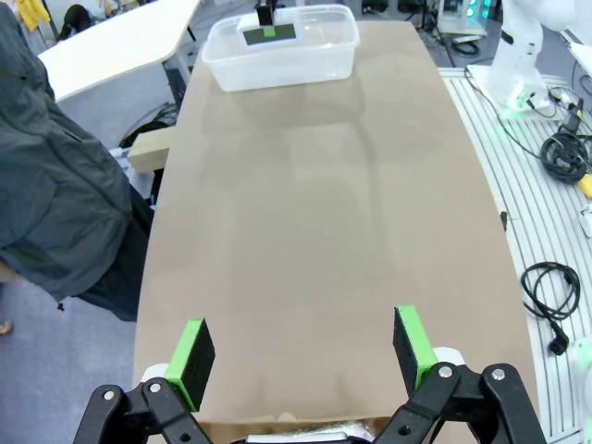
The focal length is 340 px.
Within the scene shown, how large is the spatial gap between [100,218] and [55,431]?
1.487m

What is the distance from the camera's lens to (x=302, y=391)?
0.410 m

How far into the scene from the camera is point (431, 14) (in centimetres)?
213.9

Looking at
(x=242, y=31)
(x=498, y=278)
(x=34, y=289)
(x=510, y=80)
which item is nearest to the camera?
(x=498, y=278)

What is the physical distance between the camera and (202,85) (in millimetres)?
735

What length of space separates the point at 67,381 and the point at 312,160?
1.683 meters

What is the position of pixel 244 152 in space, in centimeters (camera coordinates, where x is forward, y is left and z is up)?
(61.5, 10.1, 14.1)

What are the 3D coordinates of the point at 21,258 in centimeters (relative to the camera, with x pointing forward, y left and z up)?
(49.1, 53.5, -6.0)

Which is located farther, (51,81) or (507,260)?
(51,81)

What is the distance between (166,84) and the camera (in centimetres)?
231.4

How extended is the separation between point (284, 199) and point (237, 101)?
0.940 feet

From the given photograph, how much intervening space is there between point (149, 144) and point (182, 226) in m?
1.297

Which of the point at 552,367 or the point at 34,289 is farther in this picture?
the point at 34,289

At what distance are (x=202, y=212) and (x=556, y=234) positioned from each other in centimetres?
74.3

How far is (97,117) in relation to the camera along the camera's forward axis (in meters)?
2.278

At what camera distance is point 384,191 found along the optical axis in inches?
21.29

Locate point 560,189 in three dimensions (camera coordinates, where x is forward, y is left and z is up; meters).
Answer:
(0.648, -0.644, 0.094)

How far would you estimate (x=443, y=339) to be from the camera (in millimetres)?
418

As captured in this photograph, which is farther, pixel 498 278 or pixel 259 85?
pixel 259 85

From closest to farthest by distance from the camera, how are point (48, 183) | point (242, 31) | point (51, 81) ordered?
point (48, 183) → point (242, 31) → point (51, 81)

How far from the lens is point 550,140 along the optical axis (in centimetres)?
69.3

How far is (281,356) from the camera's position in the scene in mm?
436

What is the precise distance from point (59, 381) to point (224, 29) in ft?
5.870
